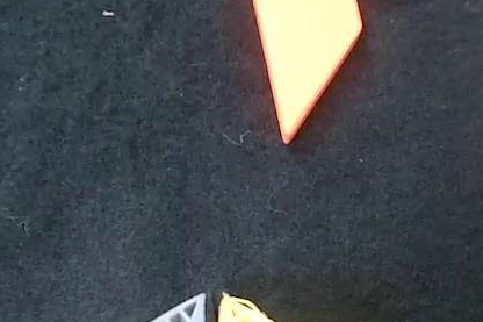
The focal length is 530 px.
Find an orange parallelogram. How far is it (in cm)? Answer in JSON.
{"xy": [303, 34], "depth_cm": 13.0}
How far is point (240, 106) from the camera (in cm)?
13.7
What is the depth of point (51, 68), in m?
0.141
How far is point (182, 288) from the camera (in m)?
0.134
